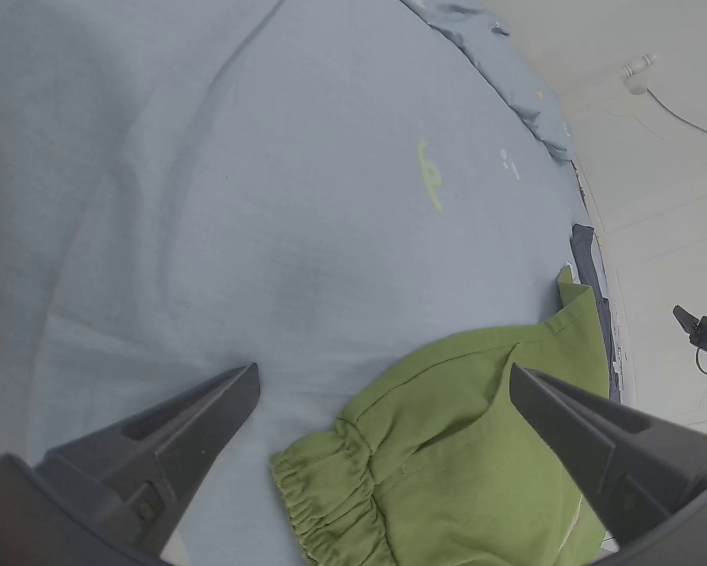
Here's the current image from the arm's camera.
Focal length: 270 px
Tell me the distance from the camera to pixel 267,38.
=> 0.112 m
Which is more close to camera, pixel 580,35 or pixel 187,286?
=> pixel 187,286
Pixel 580,35 to pixel 552,66, how far?
=> 0.250 m
Is pixel 417,241 in front of pixel 552,66, as seen from the camera? (yes/no)
=> yes
What depth does the camera see pixel 232,135 at?
=> 0.096 m
Tell me the distance between pixel 267,38 and pixel 187,286.
=> 0.138 m
